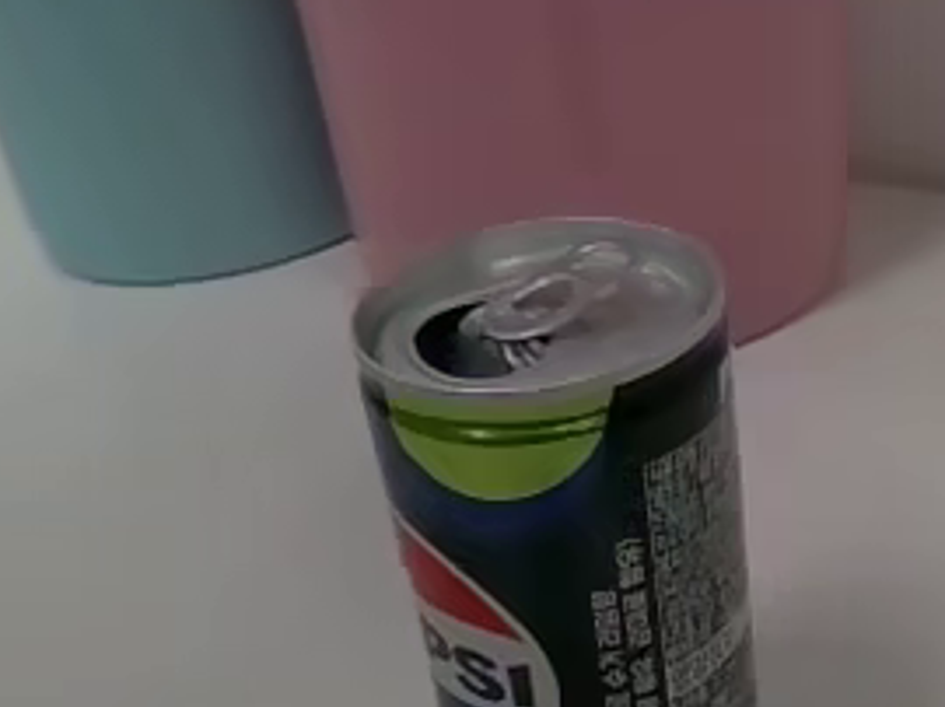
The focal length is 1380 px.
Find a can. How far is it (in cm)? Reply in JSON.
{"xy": [558, 460], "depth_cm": 17.5}
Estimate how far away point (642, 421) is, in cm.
17.6
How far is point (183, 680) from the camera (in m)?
0.294
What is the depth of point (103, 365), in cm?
42.6
